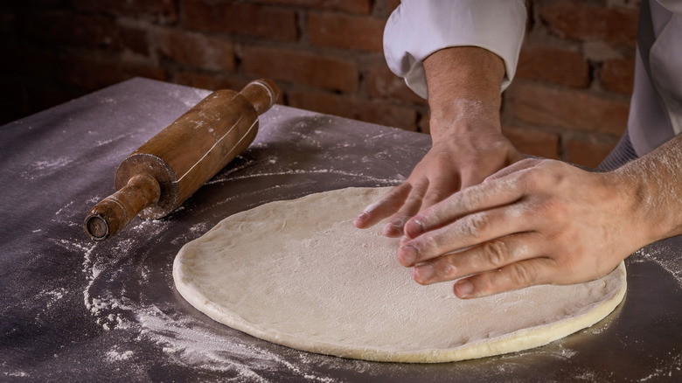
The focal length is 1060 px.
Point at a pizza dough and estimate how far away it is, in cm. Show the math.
Pixel: (362, 289)
Endpoints: (177, 258), (607, 314)
Apparent span = sqrt((607 - 177)^2 + (314 - 258)^2) = 434 px
Actual span: about 34.2 cm
Depth = focal length * actual span / apparent span = 1060 * 34.2 / 434 = 83.5 cm
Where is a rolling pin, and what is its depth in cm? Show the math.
Pixel: (181, 158)
Endpoints: (88, 233), (274, 83)
Apparent span = sqrt((274 - 88)^2 + (233 - 83)^2) = 239 px
Actual span: about 21.9 cm
Depth = focal length * actual span / apparent span = 1060 * 21.9 / 239 = 97.1 cm
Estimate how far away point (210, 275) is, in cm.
87.2
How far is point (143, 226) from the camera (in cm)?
95.7
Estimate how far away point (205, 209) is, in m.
0.989
